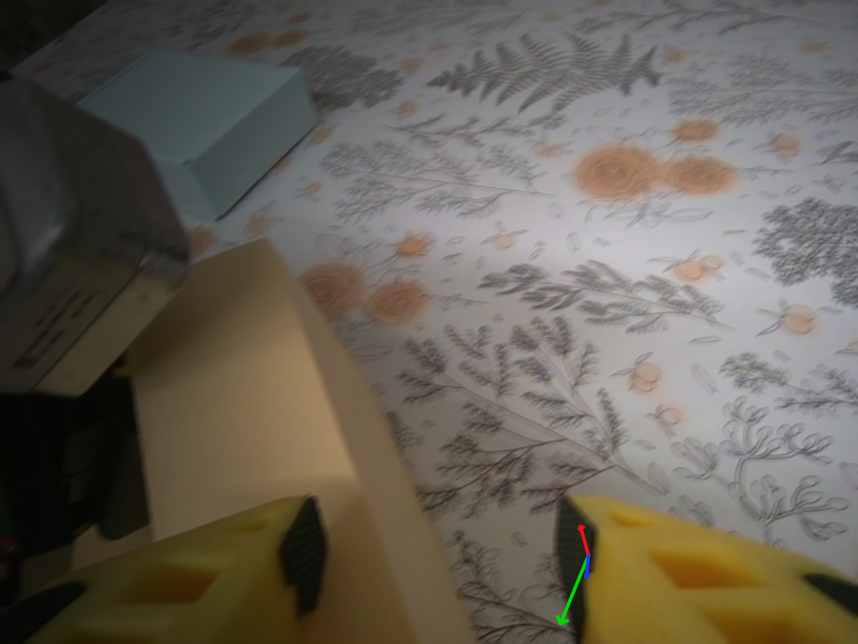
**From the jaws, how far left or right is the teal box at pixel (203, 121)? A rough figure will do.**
left: 14 centimetres

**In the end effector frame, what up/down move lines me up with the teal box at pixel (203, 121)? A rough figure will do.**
up: 5 centimetres

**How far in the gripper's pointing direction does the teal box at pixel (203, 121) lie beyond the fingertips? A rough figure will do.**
27 centimetres

